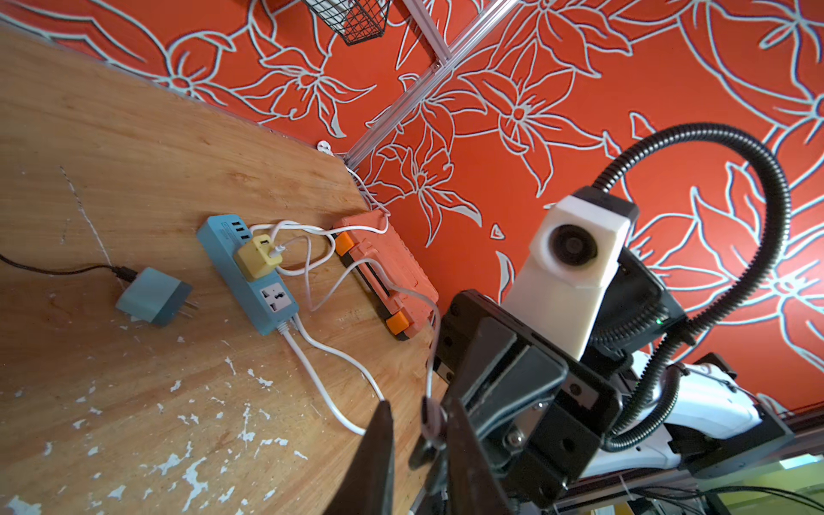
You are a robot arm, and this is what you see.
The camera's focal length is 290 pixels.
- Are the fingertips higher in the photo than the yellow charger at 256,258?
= no
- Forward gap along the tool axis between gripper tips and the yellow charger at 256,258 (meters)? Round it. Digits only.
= 0.25
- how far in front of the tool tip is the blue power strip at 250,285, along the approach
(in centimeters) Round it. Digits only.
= 25
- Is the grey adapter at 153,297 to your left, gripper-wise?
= yes
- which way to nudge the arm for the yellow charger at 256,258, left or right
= left
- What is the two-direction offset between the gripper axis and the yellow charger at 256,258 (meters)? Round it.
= left: 0.20 and down: 0.08
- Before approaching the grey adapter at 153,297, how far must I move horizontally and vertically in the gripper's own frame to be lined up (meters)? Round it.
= left: 0.26 and down: 0.08
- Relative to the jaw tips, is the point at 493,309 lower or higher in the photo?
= higher
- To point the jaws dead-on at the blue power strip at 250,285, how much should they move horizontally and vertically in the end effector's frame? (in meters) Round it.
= left: 0.21 and down: 0.12
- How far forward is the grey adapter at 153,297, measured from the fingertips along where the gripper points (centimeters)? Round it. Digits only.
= 17
